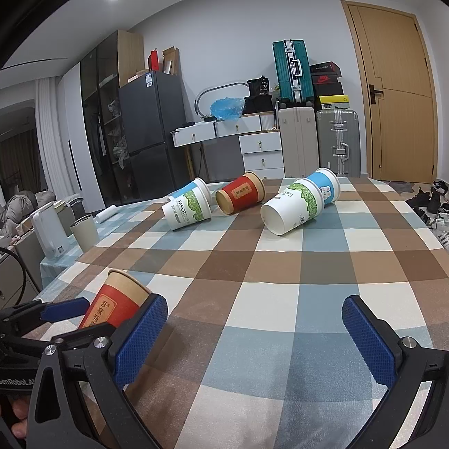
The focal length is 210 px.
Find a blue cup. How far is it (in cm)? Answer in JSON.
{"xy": [324, 178], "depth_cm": 37.2}
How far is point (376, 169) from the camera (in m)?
2.023
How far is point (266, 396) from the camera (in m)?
0.123
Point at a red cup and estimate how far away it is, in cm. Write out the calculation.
Pixel: (241, 193)
Endpoints: (220, 208), (261, 181)
Span in the image = sqrt((261 - 220)^2 + (208 - 181)^2) = 49 px
Actual span ≈ 10.1 cm
Distance from the camera = focal length * actual span / span in the image = 210 * 10.1 / 49 = 43.3 cm
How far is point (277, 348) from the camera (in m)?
0.160
